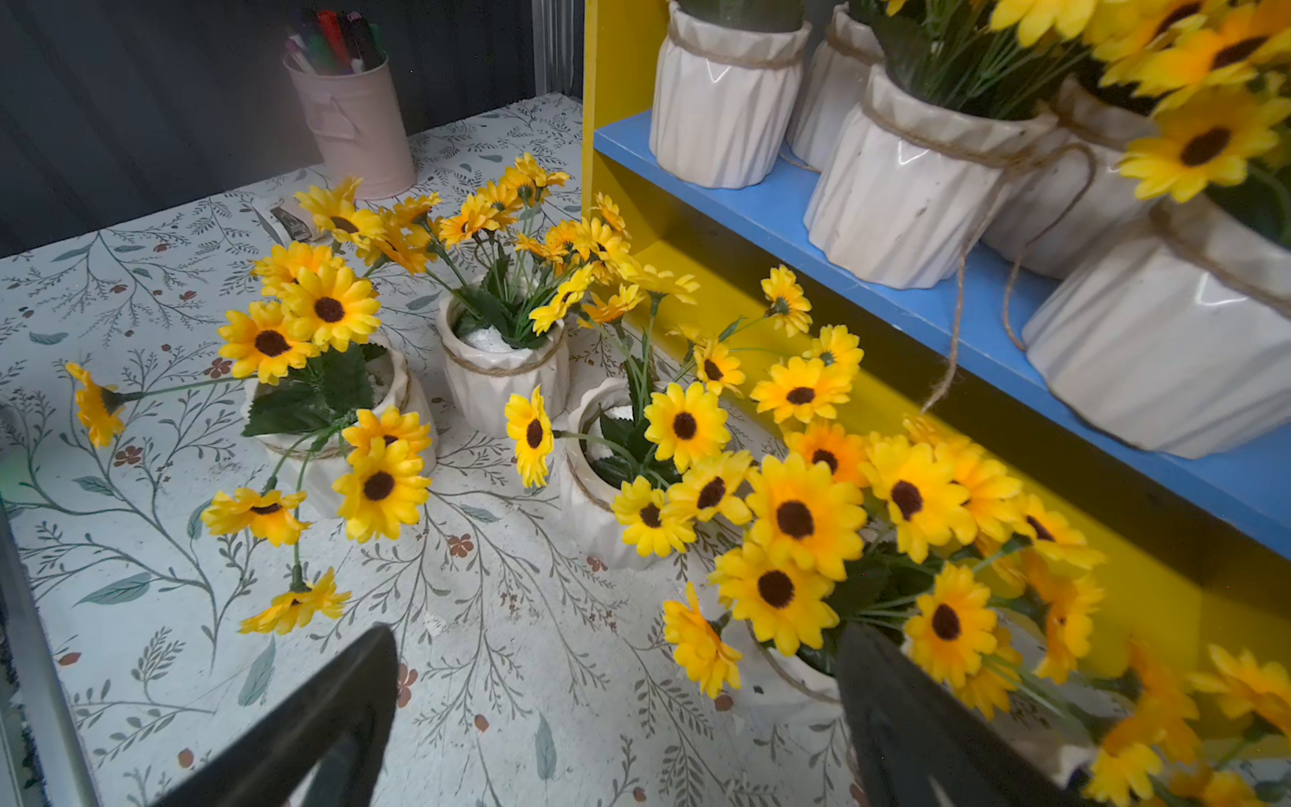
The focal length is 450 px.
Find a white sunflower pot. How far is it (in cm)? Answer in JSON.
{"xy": [723, 96], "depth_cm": 27.2}
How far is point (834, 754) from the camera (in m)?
0.244
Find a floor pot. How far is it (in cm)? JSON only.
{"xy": [849, 52], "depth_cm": 29.7}
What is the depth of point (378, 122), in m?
0.462
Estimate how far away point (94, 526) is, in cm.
27.6
